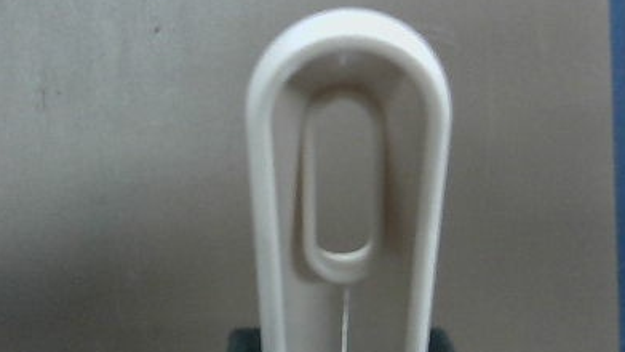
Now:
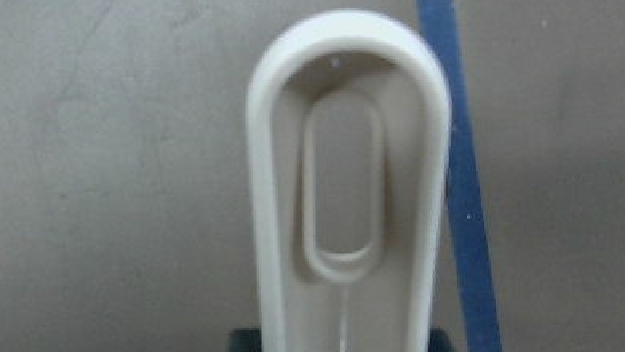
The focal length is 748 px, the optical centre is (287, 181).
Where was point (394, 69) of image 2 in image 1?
moved
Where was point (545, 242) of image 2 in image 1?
out of view
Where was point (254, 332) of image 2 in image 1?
on the gripper
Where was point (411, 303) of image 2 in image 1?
moved
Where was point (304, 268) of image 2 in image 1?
moved
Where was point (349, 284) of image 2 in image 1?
moved
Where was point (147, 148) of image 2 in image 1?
out of view
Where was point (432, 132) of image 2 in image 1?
moved
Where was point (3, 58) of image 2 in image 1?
out of view
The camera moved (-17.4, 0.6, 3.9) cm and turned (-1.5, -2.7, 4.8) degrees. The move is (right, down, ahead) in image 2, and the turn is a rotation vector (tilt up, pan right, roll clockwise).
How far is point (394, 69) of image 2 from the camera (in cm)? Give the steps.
In image 1: it moved, so can't triangulate
Depth by eye ≈ 13.1 cm
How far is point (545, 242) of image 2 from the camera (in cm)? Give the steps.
In image 1: out of view, so can't triangulate
Depth by eye ≈ 21.5 cm
